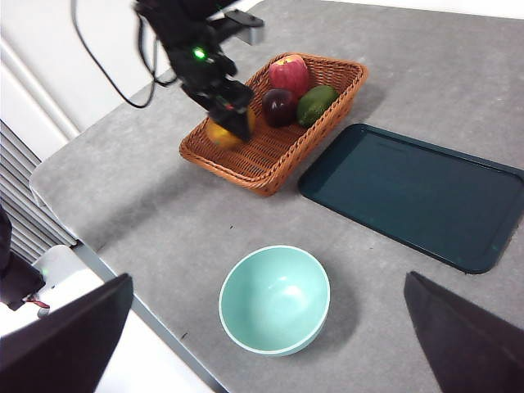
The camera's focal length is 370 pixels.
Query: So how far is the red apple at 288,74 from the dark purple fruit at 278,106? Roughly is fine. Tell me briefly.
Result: About 7 cm apart.
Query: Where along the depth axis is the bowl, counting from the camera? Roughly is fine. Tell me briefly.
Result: Roughly 44 cm.
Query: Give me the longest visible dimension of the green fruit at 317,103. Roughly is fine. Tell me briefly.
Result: Around 7 cm, longest side.
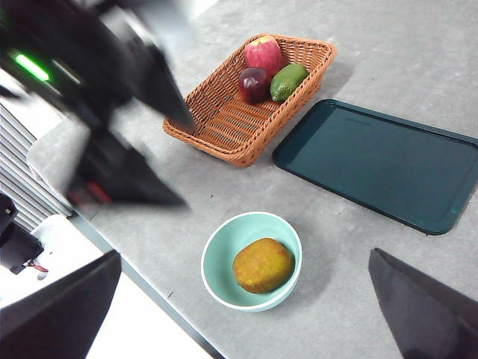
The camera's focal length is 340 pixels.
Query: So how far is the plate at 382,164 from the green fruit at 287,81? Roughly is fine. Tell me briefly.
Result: About 20 cm apart.
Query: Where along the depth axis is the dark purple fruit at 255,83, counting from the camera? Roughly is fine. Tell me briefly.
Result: Roughly 58 cm.
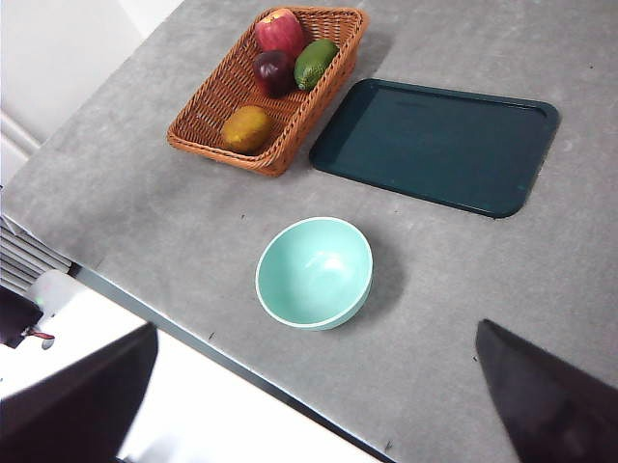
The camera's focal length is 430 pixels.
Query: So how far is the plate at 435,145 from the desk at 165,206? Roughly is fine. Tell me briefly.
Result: About 37 cm apart.
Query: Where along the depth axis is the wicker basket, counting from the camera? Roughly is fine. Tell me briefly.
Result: Roughly 64 cm.
